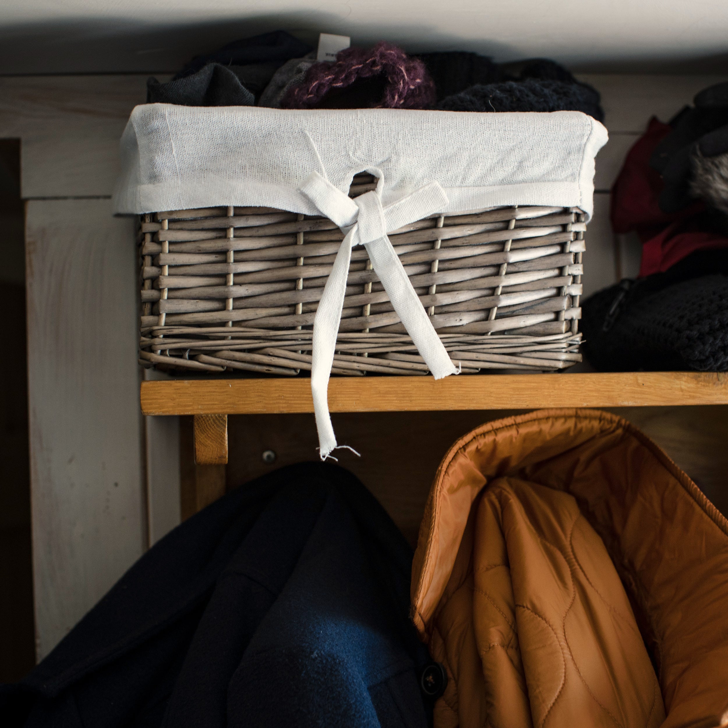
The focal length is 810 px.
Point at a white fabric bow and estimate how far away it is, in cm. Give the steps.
Pixel: (389, 272)
Opposite edges: (325, 458), (378, 196)
Apparent span = √((378 − 325)² + (458 − 196)²) = 267 px
True span ≈ 21.7 cm
Distance = focal length × true span / apparent span = 810 × 21.7 / 267 = 65.8 cm
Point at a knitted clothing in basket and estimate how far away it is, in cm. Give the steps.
Pixel: (367, 67)
Opposite edges: (288, 92), (429, 77)
Apparent span = √((429 − 288)² + (92 − 77)²) = 142 px
True span ≈ 12.0 cm
Distance = focal length × true span / apparent span = 810 × 12.0 / 142 = 68.5 cm
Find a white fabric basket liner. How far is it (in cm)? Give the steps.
Pixel: (346, 150)
Opposite edges: (124, 158), (597, 150)
Apparent span = √((597 − 124)² + (158 − 150)²) = 473 px
True span ≈ 38.8 cm
Distance = focal length × true span / apparent span = 810 × 38.8 / 473 = 66.4 cm
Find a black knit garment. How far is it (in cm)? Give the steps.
Pixel: (526, 97)
Opposite edges: (437, 105), (599, 98)
Apparent span = √((599 − 437)² + (105 − 98)²) = 162 px
True span ≈ 14.0 cm
Distance = focal length × true span / apparent span = 810 × 14.0 / 162 = 70.0 cm
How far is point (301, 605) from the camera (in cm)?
65.7
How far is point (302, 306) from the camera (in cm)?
68.5
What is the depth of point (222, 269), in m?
0.679
